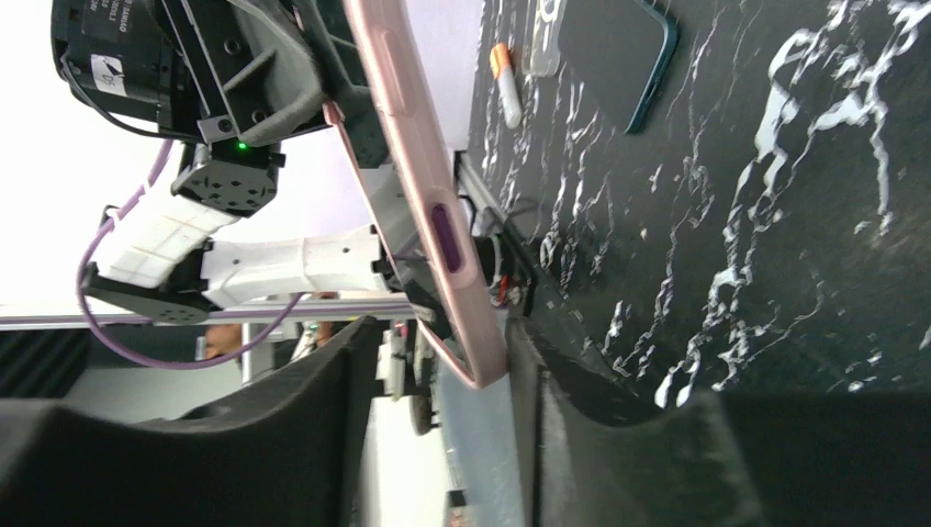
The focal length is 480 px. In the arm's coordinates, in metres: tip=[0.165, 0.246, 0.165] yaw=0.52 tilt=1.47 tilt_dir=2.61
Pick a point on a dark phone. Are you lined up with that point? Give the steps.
Dark phone: at (618, 35)
Going straight down, the gripper lands at: (827, 324)
Error right in the picture ~ -0.103 m
Error up in the picture ~ 0.193 m
Picture right, in the arm's axes = (cos(yaw), sin(yaw)) = (cos(0.52), sin(0.52)) = (0.868, 0.497)
Picture up, in the arm's axes = (-sin(yaw), cos(yaw)) = (-0.497, 0.868)
Move = error right * picture right + error up * picture up = -0.103 * (0.868, 0.497) + 0.193 * (-0.497, 0.868) = (-0.185, 0.116) m
New position = tip + move = (0.165, 0.246) + (-0.185, 0.116) = (-0.020, 0.362) m
Length of the move = sqrt((-0.185)**2 + 0.116**2) = 0.218 m
Lined up (within 0.02 m)? 0.218 >= 0.02, so no
